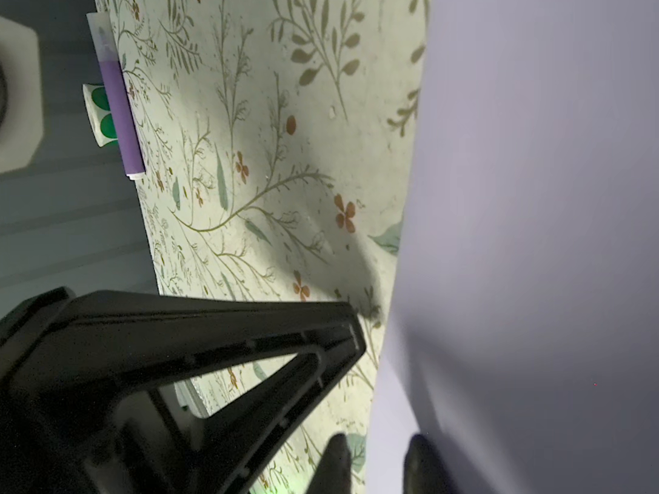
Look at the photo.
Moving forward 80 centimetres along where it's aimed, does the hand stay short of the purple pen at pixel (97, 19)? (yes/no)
no
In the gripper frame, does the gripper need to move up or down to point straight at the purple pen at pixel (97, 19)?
up
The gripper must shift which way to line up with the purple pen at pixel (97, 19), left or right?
left
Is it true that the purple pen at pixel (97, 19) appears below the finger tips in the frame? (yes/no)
no
